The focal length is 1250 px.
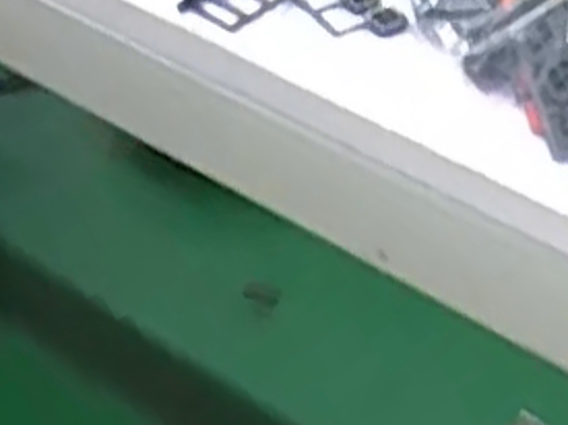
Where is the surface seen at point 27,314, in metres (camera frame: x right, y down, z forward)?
(-0.197, 0.078, 0.981)

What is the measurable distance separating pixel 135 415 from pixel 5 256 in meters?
0.177

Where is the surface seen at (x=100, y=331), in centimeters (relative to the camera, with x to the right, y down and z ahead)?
(-13.7, 8.9, 95.0)

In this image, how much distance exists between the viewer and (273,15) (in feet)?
1.251

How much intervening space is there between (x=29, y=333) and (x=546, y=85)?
27.80 inches

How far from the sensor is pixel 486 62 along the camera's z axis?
349mm

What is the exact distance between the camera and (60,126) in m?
1.077

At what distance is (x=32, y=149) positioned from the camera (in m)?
1.081

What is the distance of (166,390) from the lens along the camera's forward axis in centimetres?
92.1

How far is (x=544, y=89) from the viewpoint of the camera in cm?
34.0

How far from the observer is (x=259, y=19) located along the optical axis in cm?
37.9

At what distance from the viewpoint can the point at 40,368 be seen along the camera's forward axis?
0.978m

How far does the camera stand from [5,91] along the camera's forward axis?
1062 millimetres

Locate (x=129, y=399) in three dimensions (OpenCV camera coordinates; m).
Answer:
(-0.114, 0.137, 0.937)
